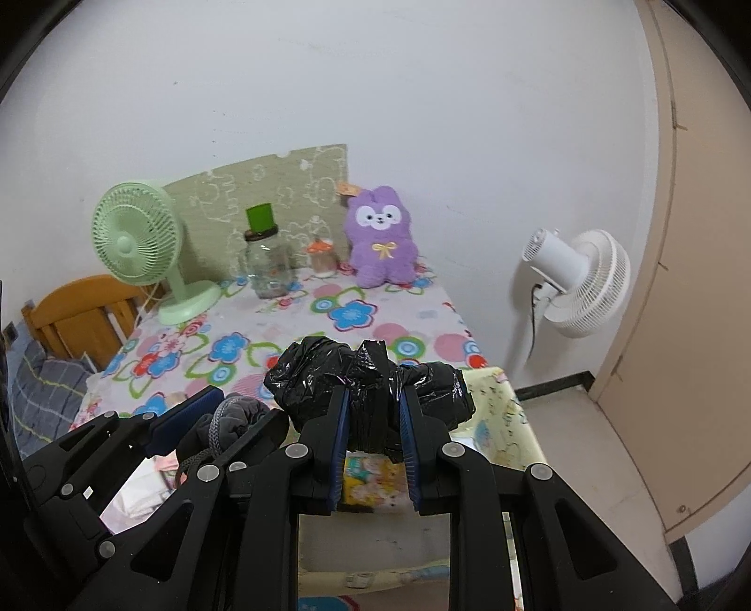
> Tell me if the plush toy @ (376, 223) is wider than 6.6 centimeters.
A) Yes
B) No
A) Yes
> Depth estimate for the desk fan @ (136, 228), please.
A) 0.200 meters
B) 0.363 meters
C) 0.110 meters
B) 0.363 meters
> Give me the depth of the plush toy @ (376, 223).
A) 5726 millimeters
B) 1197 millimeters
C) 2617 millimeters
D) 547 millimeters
D) 547 millimeters
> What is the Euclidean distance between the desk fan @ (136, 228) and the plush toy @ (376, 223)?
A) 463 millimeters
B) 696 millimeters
A) 463 millimeters
